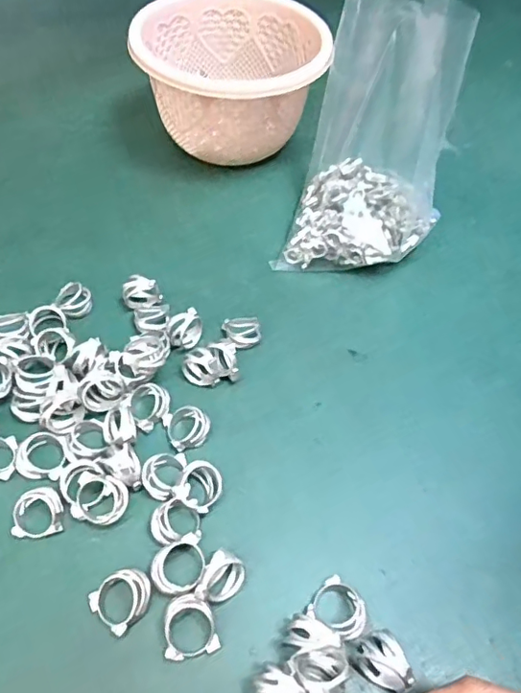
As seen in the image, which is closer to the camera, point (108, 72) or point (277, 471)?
point (277, 471)

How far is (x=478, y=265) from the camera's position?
38.7 cm

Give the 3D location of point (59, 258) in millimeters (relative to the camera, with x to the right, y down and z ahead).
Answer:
(-141, -62, 371)

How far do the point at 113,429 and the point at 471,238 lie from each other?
11.43 inches

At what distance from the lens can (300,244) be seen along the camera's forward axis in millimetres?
368

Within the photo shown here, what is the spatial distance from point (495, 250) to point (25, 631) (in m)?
0.375

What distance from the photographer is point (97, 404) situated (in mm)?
301

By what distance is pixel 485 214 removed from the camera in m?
0.415

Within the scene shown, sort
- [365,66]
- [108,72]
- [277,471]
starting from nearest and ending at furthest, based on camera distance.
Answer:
[277,471]
[365,66]
[108,72]

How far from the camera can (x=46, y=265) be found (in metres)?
0.368

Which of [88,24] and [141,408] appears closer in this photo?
[141,408]

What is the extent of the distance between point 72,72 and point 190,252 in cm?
27.4

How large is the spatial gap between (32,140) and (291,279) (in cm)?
26.3

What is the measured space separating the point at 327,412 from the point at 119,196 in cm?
22.8

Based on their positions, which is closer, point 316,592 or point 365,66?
point 316,592

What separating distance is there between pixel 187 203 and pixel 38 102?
20.4 centimetres

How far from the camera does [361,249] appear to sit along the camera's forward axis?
360 mm

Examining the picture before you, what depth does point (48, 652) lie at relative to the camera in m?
0.239

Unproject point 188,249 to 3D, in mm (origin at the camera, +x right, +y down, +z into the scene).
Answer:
(-51, -69, 378)

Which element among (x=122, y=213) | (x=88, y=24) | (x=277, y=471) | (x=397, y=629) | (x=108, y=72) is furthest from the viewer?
(x=88, y=24)

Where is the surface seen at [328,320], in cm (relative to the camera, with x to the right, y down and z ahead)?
(4.5, -1.7, 35.1)

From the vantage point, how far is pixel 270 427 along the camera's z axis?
308 mm

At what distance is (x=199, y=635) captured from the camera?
246 mm
